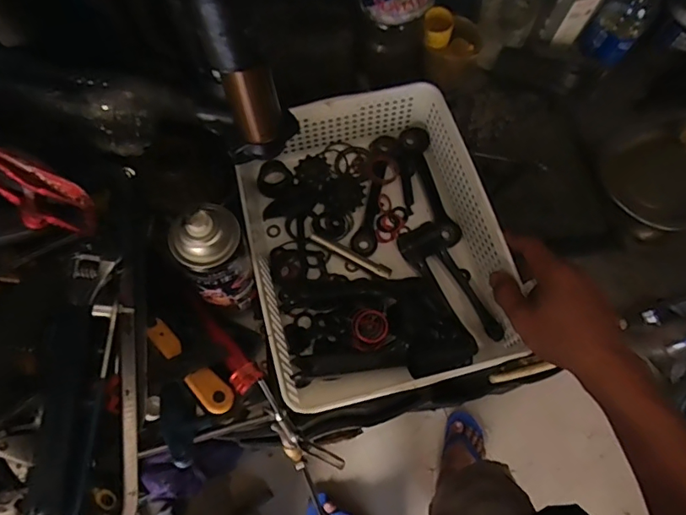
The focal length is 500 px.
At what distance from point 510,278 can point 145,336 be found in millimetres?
375

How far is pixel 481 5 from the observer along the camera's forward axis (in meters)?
0.646

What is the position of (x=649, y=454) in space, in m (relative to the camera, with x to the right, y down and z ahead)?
(0.238, 0.153, 0.386)

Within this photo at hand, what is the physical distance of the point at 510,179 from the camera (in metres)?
0.648

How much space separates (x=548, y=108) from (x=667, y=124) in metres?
0.180

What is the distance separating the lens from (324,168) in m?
0.619

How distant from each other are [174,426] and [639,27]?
29.02 inches

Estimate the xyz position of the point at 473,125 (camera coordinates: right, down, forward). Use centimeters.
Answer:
(17.4, -17.6, 66.4)

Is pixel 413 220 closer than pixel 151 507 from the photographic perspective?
Yes

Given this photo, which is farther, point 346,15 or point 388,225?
point 388,225

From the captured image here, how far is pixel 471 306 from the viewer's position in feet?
1.800

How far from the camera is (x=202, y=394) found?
0.507 metres

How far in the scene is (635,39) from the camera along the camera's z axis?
25.93 inches

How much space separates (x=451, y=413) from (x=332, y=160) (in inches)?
37.62

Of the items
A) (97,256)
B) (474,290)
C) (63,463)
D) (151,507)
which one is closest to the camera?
(63,463)

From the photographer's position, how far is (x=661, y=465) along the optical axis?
14.94 inches

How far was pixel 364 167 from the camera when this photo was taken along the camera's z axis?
0.617 m

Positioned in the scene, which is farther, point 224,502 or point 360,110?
point 224,502

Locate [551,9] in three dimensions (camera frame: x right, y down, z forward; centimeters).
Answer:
(26.2, -31.1, 62.5)

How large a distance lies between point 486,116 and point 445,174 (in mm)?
139

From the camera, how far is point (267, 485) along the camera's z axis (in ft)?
4.258

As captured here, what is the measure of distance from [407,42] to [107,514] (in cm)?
56.1

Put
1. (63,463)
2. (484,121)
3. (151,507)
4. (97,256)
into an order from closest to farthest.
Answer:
(63,463)
(97,256)
(484,121)
(151,507)
